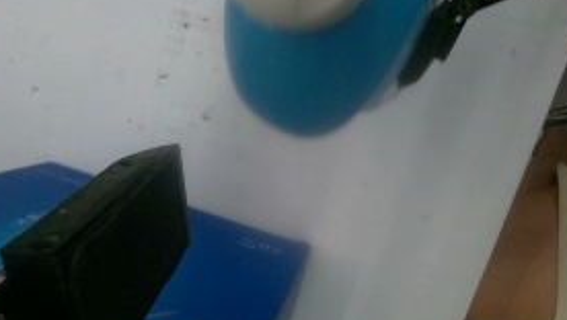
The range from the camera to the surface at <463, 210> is 346 mm.
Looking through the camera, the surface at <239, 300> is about 287 mm away.
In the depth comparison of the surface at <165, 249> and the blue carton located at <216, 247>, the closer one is the surface at <165, 249>.
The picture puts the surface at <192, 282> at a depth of 296 mm.
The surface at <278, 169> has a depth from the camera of 375 mm.
